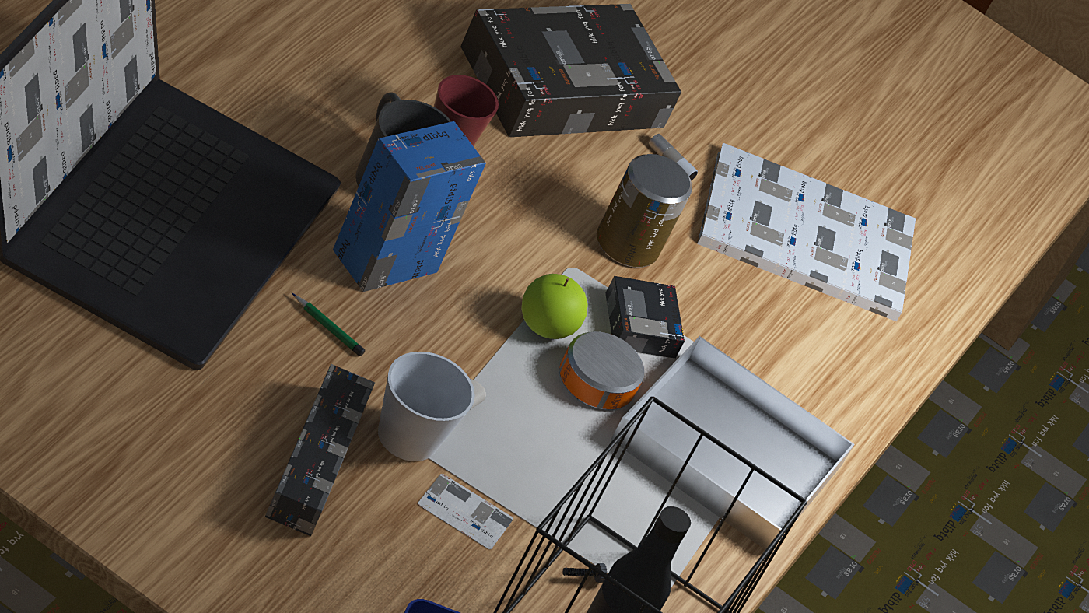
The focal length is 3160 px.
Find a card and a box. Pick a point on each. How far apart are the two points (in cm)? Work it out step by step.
Card: at (465, 511), depth ≈ 313.8 cm
Box: at (320, 450), depth ≈ 307.7 cm
Gap in the image plane ≈ 15.3 cm
Depth gap = 313.8 - 307.7 = 6.1 cm
Total distance = √(gap in the image plane² + depth gap²) = √(15.3² + 6.1²) = 16.5 cm
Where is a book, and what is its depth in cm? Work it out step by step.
Position in the image: (808, 232)
Edges: (708, 192), (908, 270)
Size in the image = √((908 - 708)² + (270 - 192)²) = 215 px
Real size ≈ 24.5 cm
Distance from the camera = focal length · real size / size in the image = 3160 · 24.5 / 215 = 360.1 cm
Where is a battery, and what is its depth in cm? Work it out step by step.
Position in the image: (671, 154)
Edges: (652, 137), (693, 177)
Size in the image = √((693 - 652)² + (177 - 137)²) = 57 px
Real size ≈ 6.8 cm
Distance from the camera = focal length · real size / size in the image = 3160 · 6.8 / 57 = 377.0 cm
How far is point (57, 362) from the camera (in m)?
3.095
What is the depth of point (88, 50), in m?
3.221
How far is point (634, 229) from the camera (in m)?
3.424
